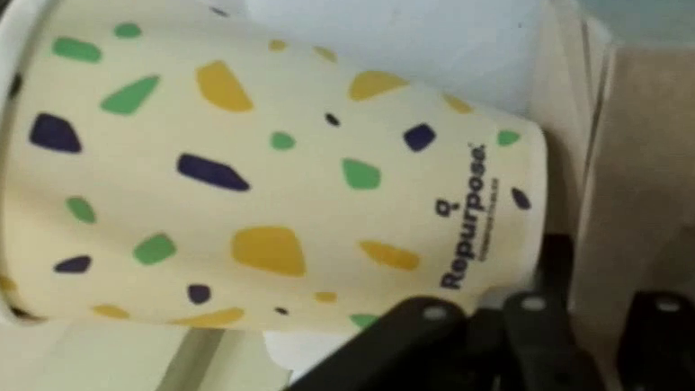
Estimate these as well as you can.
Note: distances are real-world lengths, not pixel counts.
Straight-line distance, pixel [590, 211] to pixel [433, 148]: 0.037 meters.
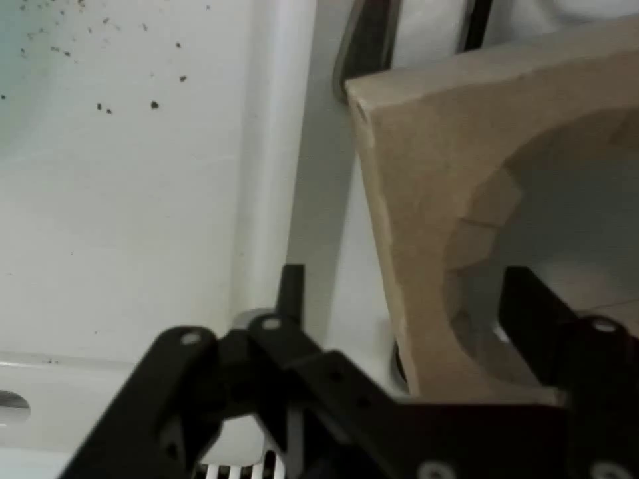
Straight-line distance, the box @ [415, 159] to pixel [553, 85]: 0.034 meters.
